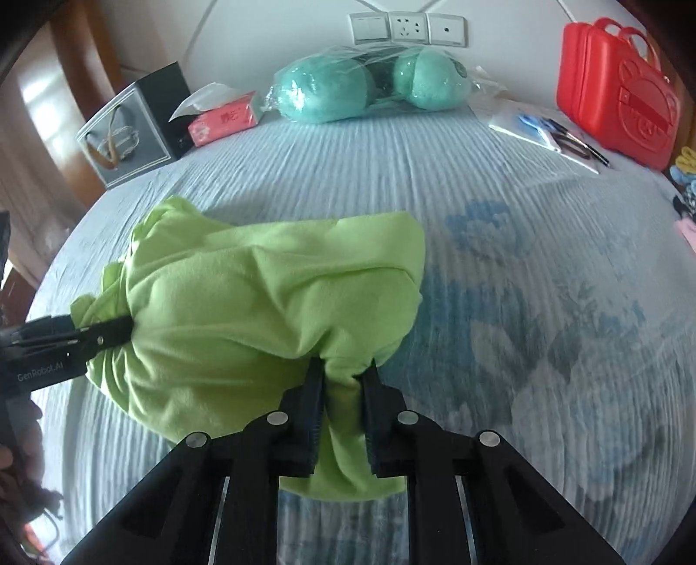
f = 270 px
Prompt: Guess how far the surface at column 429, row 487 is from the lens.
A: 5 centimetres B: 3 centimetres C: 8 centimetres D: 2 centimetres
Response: A

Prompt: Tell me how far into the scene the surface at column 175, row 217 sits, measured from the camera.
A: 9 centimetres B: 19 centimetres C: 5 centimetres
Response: B

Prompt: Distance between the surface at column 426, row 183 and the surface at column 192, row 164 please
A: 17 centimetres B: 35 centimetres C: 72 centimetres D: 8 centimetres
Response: B

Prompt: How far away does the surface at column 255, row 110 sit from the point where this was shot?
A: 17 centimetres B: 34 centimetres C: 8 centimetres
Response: B

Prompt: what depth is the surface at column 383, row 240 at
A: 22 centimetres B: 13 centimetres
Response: B

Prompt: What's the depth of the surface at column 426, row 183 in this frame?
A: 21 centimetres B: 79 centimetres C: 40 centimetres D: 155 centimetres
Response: A

